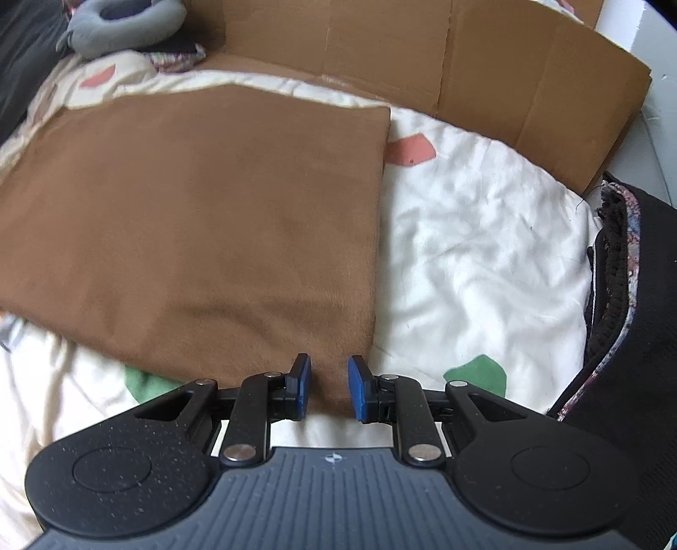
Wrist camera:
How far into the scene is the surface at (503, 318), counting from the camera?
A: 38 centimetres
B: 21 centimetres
B
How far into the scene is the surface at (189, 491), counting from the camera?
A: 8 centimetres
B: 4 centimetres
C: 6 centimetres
B
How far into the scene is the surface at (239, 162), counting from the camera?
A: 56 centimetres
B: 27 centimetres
B
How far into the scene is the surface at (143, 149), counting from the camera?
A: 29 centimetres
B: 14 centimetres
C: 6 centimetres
A
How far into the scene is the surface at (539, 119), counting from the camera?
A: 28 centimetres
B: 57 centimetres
A
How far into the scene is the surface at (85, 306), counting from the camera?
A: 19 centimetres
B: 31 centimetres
A
